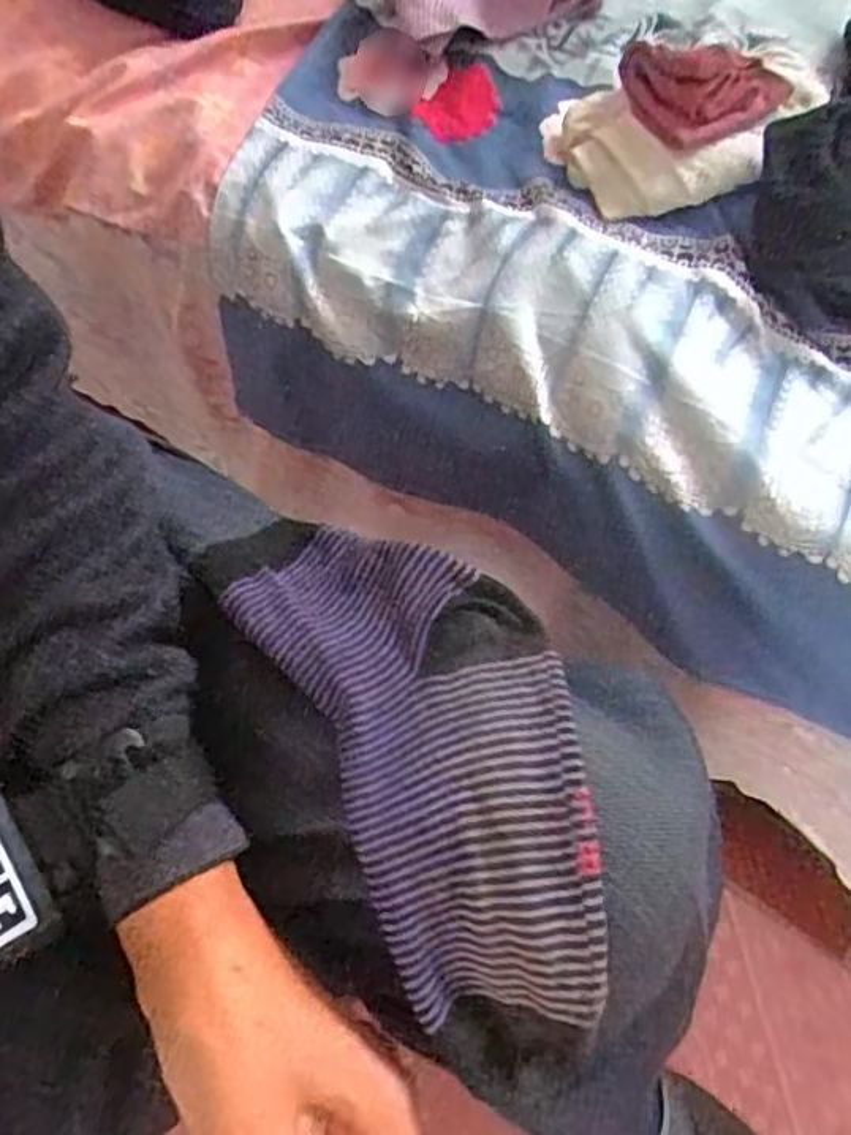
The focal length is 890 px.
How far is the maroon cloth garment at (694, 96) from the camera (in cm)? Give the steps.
Edges: (620, 84), (791, 94)
True size ~ 11.4 cm
Size in pixels = sqrt((791 - 620)**2 + (94 - 84)**2) = 171 px
Depth = focal length * true size / size in pixels = 890 * 11.4 / 171 = 59.3 cm
